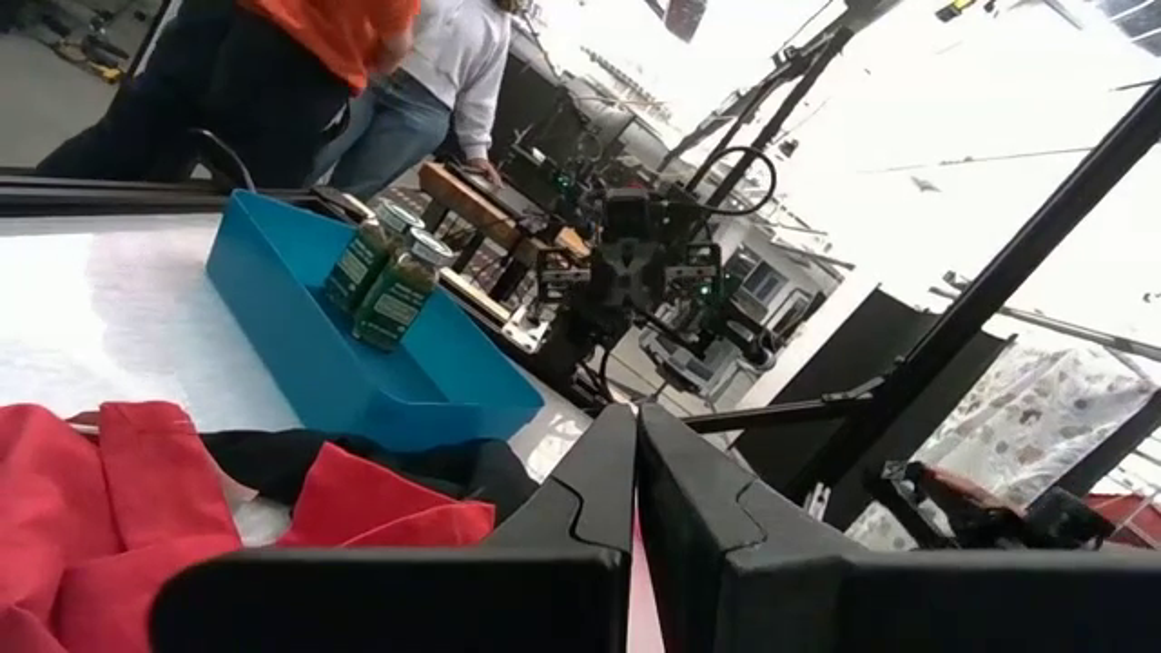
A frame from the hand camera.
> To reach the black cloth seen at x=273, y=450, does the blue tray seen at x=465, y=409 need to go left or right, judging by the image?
left
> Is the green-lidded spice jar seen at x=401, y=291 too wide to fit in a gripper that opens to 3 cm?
yes
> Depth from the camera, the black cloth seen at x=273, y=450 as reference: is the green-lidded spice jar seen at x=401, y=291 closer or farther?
farther
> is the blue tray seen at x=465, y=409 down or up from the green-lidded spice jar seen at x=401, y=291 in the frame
down
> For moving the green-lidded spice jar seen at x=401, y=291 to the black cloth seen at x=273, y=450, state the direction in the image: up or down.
down
